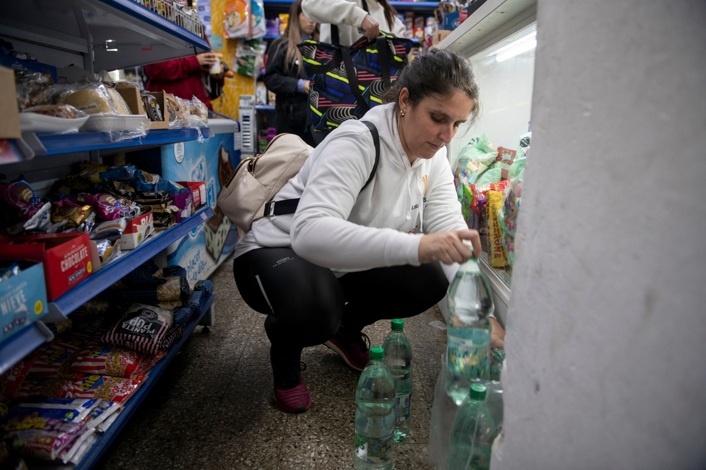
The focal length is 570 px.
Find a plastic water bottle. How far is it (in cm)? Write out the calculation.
Pixel: (467, 330)
Opposite edges: (460, 403), (473, 256)
Span in pixels = √((473 − 460)² + (403 − 256)²) = 148 px
True span ≈ 30.3 cm
Depth = focal length × true span ÷ span in pixels = 570 × 30.3 ÷ 148 = 116.7 cm
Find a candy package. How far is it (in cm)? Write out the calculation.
Pixel: (81, 387)
Opposite edges: (19, 387), (142, 382)
Span in pixels = √((142 − 19)² + (387 − 382)²) = 123 px
True span ≈ 27.4 cm
Depth = focal length × true span ÷ span in pixels = 570 × 27.4 ÷ 123 = 127.0 cm
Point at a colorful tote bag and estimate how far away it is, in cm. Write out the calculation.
Pixel: (351, 76)
Opposite edges: (310, 104), (409, 39)
Span in pixels = √((409 − 310)² + (104 − 39)²) = 118 px
True span ≈ 41.1 cm
Depth = focal length × true span ÷ span in pixels = 570 × 41.1 ÷ 118 = 198.5 cm
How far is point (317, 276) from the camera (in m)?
1.341
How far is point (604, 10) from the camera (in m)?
0.752
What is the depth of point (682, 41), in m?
0.706
